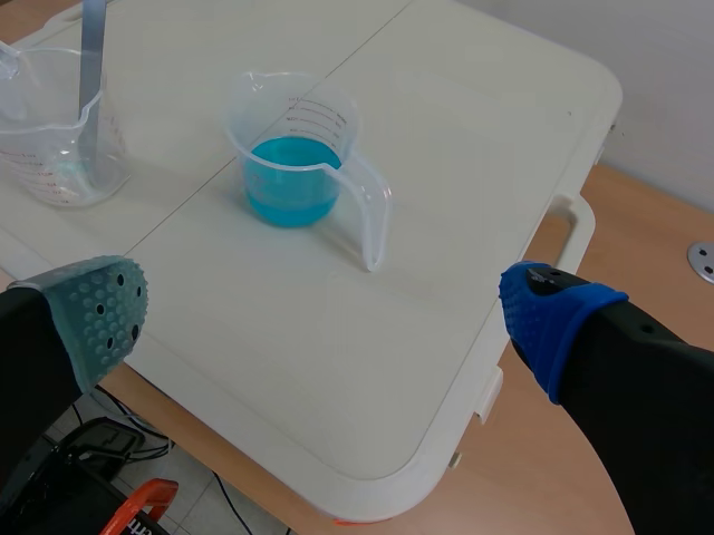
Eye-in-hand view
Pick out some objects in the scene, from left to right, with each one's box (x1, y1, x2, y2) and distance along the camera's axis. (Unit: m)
1. clear plastic measuring cup: [0, 42, 129, 206], 0.297 m
2. metal spatula: [78, 0, 106, 182], 0.305 m
3. clear plastic measuring cup: [228, 72, 392, 271], 0.353 m
4. blue liquid: [244, 137, 341, 227], 0.319 m

